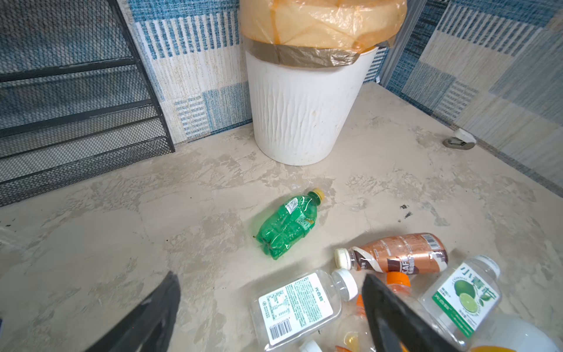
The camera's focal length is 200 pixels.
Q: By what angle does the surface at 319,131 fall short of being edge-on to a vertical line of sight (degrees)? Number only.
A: 5
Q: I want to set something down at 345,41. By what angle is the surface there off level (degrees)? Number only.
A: 82
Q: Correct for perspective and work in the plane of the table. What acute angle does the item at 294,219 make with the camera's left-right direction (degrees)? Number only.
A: 42
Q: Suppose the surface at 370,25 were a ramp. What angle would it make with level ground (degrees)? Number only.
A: 69
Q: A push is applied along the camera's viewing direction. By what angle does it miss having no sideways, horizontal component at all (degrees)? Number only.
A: 39
